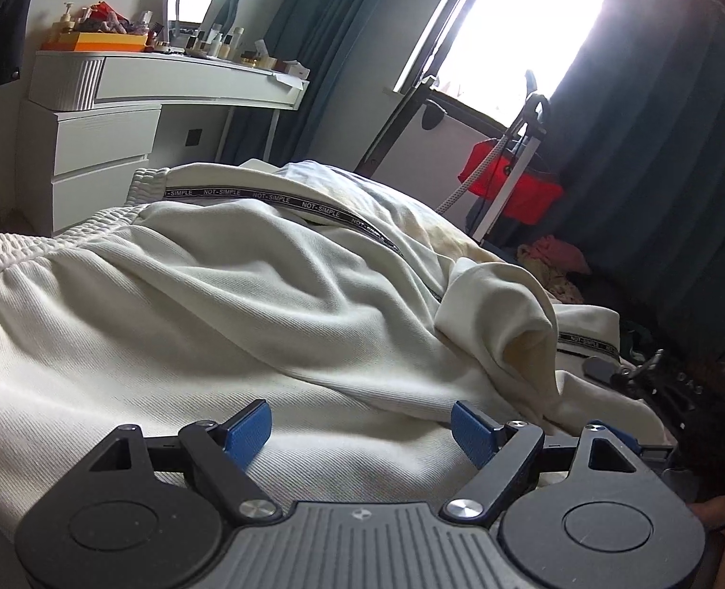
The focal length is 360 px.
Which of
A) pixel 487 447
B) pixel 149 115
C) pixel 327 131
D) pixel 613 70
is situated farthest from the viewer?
pixel 327 131

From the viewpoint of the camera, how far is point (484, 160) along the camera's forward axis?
3.829 feet

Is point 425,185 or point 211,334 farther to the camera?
point 425,185

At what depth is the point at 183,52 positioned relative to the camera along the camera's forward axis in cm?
91.1

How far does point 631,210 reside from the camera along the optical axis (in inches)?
49.24

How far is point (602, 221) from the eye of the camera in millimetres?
1333

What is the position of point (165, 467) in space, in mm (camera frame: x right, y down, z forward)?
(-57, 49, 82)

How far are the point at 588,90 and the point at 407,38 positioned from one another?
88.8 centimetres

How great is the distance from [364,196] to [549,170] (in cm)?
120.1

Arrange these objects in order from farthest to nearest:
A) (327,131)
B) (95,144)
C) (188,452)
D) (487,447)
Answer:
1. (327,131)
2. (95,144)
3. (487,447)
4. (188,452)

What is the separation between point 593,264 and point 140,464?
5.788ft

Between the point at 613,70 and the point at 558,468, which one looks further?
the point at 613,70

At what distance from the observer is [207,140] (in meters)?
1.626

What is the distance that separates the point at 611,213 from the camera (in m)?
1.301

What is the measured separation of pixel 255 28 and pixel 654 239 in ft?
7.194

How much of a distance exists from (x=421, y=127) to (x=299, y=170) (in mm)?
1221

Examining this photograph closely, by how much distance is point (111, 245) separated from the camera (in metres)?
0.179

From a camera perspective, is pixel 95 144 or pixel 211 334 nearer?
pixel 211 334

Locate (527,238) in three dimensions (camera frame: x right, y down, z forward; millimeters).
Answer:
(727, -260, 1443)

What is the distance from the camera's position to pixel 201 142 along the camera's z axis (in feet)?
5.228

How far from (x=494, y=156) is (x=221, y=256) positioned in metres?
1.047

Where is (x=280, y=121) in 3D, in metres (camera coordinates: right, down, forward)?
(-0.409, -0.877, 1.603)

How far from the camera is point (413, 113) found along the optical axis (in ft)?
2.840
